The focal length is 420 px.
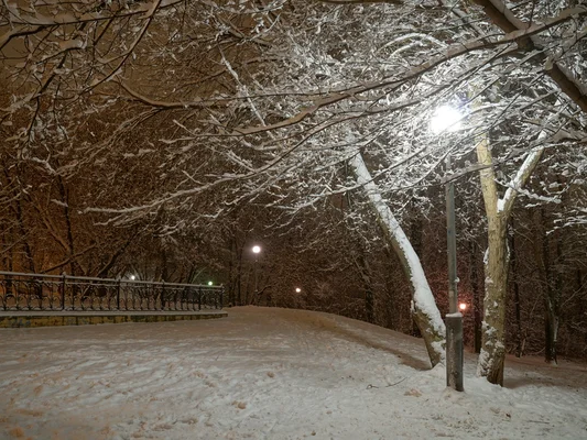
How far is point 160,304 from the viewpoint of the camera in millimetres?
17228

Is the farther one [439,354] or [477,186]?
[477,186]

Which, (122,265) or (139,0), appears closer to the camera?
(139,0)

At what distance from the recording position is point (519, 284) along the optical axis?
24220 mm

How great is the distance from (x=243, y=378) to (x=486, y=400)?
12.6 ft

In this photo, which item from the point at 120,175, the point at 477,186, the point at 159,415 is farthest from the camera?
the point at 120,175

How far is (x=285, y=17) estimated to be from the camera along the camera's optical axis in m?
8.35

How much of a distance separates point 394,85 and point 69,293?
15334 mm

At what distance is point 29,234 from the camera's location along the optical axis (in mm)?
18282

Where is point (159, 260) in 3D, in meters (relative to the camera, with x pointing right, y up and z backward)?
(-8.22, -2.46, -25.57)

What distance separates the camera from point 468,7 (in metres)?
5.70

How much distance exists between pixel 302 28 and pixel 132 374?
5.99 metres

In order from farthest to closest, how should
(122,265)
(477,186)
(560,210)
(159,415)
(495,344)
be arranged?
(122,265) > (560,210) > (477,186) > (495,344) > (159,415)

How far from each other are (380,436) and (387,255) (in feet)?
62.5

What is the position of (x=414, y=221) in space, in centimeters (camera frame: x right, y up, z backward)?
(599, -8, -2068)

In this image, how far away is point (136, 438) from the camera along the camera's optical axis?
14.9ft

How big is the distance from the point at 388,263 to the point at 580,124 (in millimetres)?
18181

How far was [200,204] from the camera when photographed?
10786 millimetres

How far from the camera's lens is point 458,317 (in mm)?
6707

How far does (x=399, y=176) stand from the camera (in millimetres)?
7104

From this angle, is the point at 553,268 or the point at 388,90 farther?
the point at 553,268

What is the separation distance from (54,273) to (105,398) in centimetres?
1943

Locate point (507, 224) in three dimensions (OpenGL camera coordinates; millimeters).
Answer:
(3813, -88, -7466)
